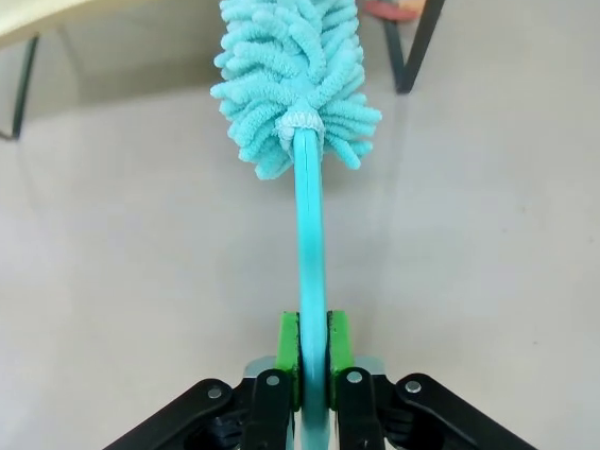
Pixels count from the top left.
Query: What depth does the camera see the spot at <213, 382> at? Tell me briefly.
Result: Estimated at 10.4 centimeters.
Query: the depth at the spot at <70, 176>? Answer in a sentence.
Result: Its depth is about 32.1 centimeters.
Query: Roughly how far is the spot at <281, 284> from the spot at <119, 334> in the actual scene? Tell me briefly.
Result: Straight line: 15.5 centimeters.
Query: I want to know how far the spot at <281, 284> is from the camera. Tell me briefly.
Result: About 29.9 centimeters from the camera.
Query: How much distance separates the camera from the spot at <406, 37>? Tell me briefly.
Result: About 30.5 centimeters.
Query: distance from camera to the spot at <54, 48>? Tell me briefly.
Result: Maybe 33.7 centimeters.
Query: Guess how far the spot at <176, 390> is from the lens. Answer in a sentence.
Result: It's 30.0 centimeters away.
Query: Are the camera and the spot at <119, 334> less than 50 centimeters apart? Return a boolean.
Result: true
